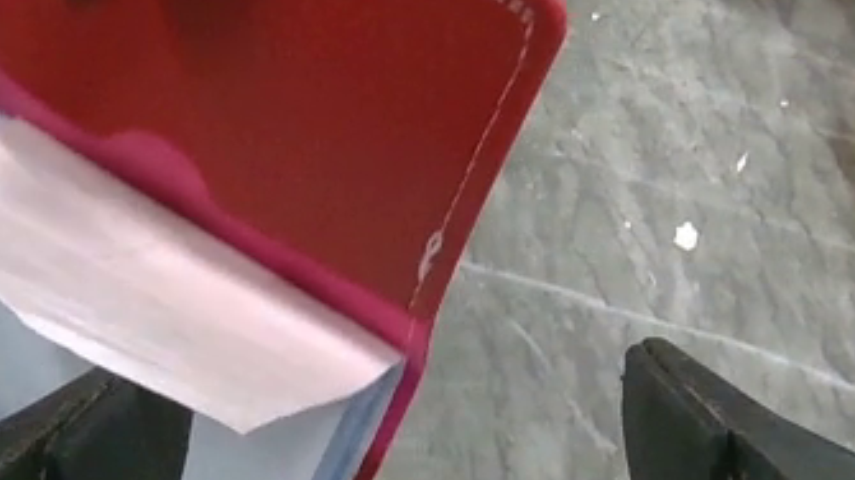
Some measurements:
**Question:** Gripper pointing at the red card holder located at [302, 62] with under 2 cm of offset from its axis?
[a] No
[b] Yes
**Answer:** a

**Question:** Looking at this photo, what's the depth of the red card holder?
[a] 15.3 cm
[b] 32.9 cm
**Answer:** a

